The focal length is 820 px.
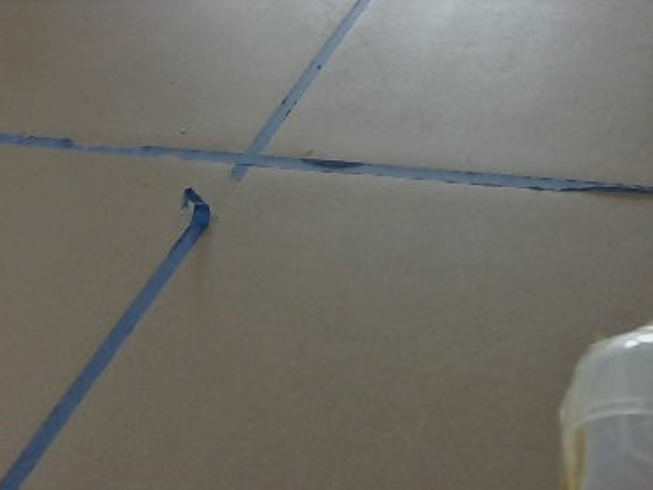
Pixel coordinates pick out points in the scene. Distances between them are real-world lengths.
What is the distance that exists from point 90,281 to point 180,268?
0.154 ft

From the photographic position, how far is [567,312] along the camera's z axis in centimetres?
35.6

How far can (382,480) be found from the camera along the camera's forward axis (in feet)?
1.070

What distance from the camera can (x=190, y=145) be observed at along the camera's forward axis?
503 mm

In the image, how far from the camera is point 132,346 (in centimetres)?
40.1

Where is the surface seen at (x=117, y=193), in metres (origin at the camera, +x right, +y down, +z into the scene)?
(-0.119, -0.030, 0.483)

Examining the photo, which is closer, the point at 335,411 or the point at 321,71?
the point at 335,411

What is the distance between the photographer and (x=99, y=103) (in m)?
0.565

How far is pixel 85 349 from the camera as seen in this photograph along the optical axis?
40.5 cm

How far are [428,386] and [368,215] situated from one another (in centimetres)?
10.6

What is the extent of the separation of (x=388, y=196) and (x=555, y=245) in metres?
0.093

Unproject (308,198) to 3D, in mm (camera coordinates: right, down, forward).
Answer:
(-9, -25, 441)

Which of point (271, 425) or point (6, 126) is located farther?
point (6, 126)

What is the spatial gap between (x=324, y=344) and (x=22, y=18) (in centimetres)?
47.6

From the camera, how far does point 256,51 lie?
22.33 inches

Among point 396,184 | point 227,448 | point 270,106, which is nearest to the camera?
point 227,448

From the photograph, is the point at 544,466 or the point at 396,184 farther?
the point at 396,184

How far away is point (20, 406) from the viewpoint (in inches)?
15.25

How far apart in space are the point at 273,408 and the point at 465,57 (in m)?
0.262

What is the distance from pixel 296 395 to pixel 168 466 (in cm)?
5.8

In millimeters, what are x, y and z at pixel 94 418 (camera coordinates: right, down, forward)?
(-100, 75, 377)

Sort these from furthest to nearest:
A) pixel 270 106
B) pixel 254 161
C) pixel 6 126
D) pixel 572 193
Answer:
pixel 6 126, pixel 270 106, pixel 254 161, pixel 572 193

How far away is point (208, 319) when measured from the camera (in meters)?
0.398
